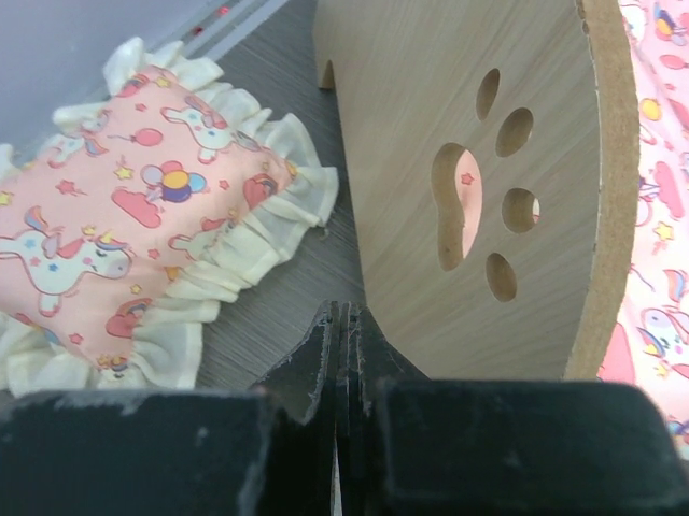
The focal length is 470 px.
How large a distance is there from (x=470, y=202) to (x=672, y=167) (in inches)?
5.11

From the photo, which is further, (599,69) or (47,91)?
(47,91)

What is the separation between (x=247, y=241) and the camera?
321 mm

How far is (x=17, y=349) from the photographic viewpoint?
10.30 inches

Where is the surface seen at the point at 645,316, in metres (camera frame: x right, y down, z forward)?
(0.139, 0.027, 0.210)

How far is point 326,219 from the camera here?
35.7 centimetres

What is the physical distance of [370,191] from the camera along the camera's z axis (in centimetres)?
28.2

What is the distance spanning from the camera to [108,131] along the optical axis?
0.291 meters

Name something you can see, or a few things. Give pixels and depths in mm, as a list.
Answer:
- paw cut-out (486,183): 159 mm

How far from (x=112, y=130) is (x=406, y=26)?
19.1 centimetres

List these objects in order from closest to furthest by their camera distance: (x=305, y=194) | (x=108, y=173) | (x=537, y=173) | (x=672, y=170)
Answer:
(x=537, y=173), (x=672, y=170), (x=108, y=173), (x=305, y=194)

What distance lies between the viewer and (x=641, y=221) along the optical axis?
8.88 inches

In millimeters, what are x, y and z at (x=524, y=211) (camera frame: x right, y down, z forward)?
(59, -15, 151)

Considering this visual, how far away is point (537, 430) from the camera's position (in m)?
0.032

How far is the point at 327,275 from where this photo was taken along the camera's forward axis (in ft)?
1.153

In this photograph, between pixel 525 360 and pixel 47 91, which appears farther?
pixel 47 91

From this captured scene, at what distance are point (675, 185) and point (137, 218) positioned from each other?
0.295 m

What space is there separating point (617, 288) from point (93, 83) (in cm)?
41.5
